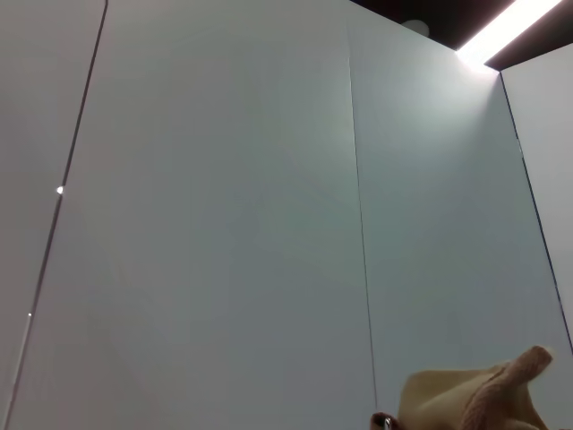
how far away is the spot at pixel [231, 111] from the spot at pixel [500, 51]
(in cm) Reply in plain English. In the real scene, the spot at pixel [500, 51] and the spot at pixel [231, 111] are separated by 215.6 centimetres, point to point.
whether the spot at pixel [500, 51] is farther from the viewer than the spot at pixel [252, 238] Yes.
I'd like the distance from the camera to the spot at pixel [86, 160]. (in cm) Reply in plain English. Relative to the camera, the spot at pixel [86, 160] sits at a depth of 56.3 centimetres.
How far is the spot at pixel [86, 160] away from the spot at pixel [522, 158]? (in cm) Reply in plain English. The vector from the spot at pixel [86, 160] to the spot at pixel [522, 158] has a length of 79.0 centimetres.
Estimate depth: the spot at pixel [544, 32]. (in cm) Reply in plain English. In this image, the depth of the spot at pixel [544, 32] is roughly 248.6 centimetres.
If I'm looking through this camera, how far away is the spot at pixel [132, 302]? (in cm) Reply in plain English. The distance between the lens and the spot at pixel [132, 302] is 52.8 centimetres.
